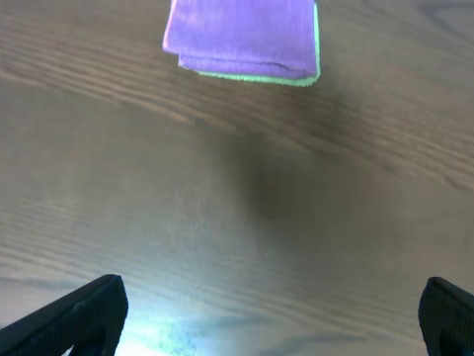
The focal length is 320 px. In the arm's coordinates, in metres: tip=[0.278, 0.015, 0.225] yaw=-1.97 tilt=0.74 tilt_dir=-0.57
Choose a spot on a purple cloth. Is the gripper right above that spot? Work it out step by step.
Purple cloth: at (249, 38)
Going straight down, the gripper lands at: (230, 274)
Error right in the picture ≈ 0.006 m
Error up in the picture ≈ 0.235 m
Picture right, in the arm's axes = (cos(yaw), sin(yaw)) = (cos(-1.97), sin(-1.97)) = (-0.389, -0.921)
Picture up, in the arm's axes = (-sin(yaw), cos(yaw)) = (0.921, -0.389)
Move = error right * picture right + error up * picture up = 0.006 * (-0.389, -0.921) + 0.235 * (0.921, -0.389) = (0.214, -0.097) m
New position = tip + move = (0.278, 0.015) + (0.214, -0.097) = (0.492, -0.082) m
Distance to move = sqrt(0.214^2 + (-0.097)^2) = 0.235 m
Lined up (within 0.02 m)? 0.235 >= 0.02, so no
